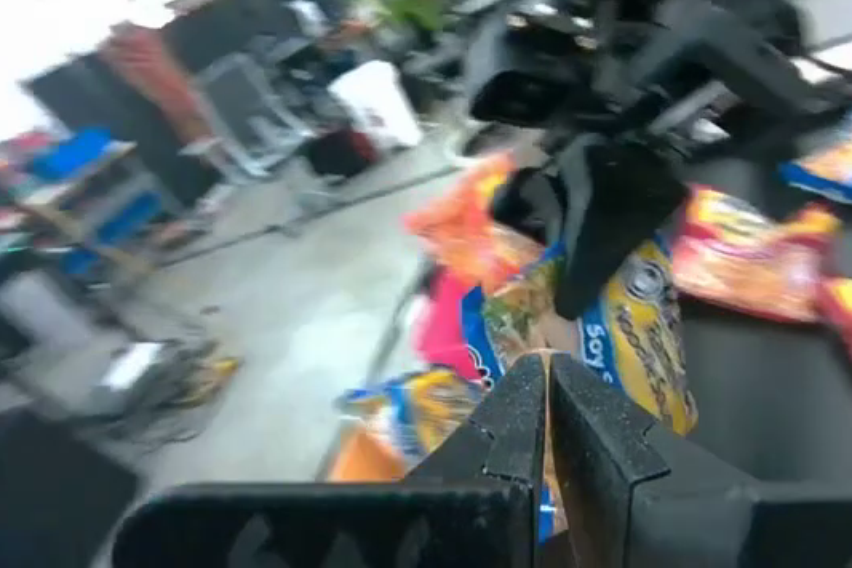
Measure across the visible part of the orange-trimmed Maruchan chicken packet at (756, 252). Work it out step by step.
True size: about 11.1 cm
Edge pixels: (680, 235), (820, 267)
Apparent size = sqrt((820 - 680)^2 + (267 - 235)^2) = 144 px
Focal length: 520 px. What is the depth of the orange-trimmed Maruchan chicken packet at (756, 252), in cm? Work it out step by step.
Depth = focal length * true size / apparent size = 520 * 11.1 / 144 = 40.1 cm
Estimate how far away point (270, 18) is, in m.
3.77
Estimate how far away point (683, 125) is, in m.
0.22
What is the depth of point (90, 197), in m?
3.81
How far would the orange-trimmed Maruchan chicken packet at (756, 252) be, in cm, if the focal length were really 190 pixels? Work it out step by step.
Depth = focal length * true size / apparent size = 190 * 11.1 / 144 = 14.6 cm
